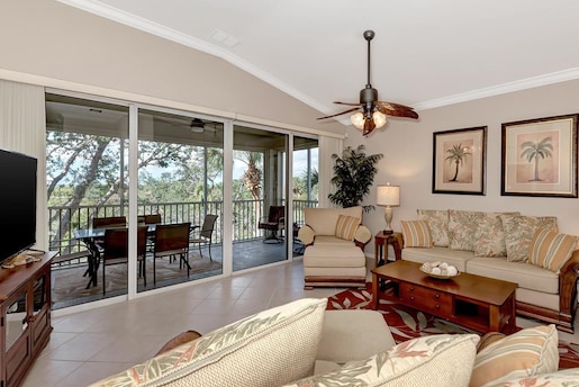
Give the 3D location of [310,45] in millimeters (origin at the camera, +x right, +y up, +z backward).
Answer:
(279, 1828, -3611)

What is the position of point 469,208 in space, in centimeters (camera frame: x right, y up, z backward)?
(254, -21, -397)

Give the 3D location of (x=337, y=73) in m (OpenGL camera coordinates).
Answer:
(0.70, 1.69, -4.10)

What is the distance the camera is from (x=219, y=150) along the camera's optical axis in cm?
432

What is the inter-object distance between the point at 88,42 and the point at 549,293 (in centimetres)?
513

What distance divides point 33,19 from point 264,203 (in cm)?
336

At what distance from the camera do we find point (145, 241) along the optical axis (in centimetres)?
374

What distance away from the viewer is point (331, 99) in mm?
4856

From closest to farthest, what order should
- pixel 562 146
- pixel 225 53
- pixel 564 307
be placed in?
1. pixel 564 307
2. pixel 562 146
3. pixel 225 53

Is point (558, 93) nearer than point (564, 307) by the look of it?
No

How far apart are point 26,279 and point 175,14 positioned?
2792mm

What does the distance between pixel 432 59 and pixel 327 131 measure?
2.22m

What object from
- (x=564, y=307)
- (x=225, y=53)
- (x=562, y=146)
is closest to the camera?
(x=564, y=307)

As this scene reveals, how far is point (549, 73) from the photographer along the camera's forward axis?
315 centimetres

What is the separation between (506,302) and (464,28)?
262 cm

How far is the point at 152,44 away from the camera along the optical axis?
3.56 m

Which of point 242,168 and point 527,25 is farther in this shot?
point 242,168

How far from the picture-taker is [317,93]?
188 inches

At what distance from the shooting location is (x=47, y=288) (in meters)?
2.73

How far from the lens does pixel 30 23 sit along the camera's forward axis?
2.93m

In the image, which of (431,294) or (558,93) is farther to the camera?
(558,93)

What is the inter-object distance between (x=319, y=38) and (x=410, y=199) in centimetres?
278

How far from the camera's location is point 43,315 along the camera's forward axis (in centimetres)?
261
